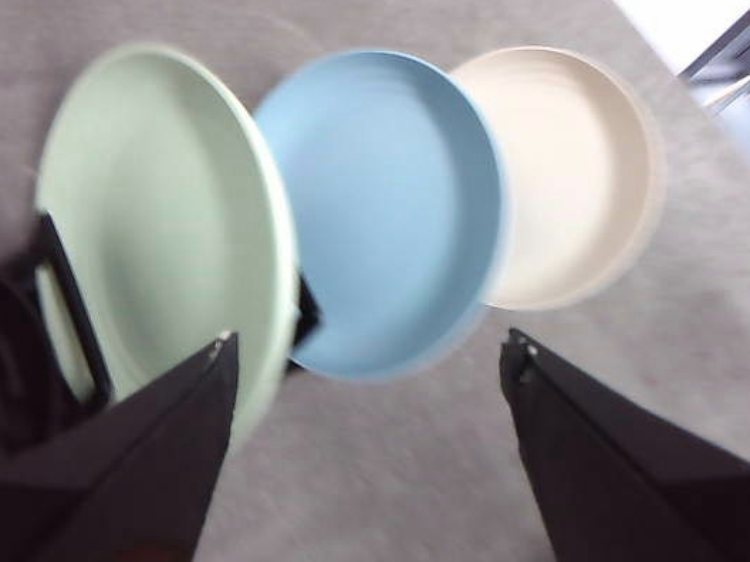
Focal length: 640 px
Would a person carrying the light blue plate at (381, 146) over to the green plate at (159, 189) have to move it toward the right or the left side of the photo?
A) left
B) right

A)

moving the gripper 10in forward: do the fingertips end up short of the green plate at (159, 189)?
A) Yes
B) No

B)

